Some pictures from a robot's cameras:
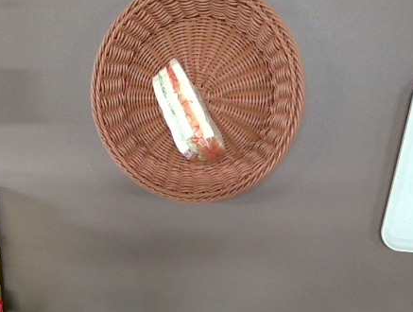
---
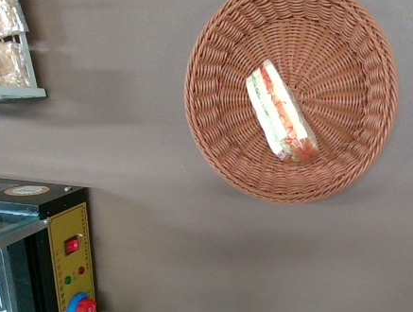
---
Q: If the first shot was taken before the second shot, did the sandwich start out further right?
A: no
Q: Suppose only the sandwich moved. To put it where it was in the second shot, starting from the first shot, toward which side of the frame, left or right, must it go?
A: right
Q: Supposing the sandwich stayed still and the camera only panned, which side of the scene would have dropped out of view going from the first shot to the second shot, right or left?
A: right
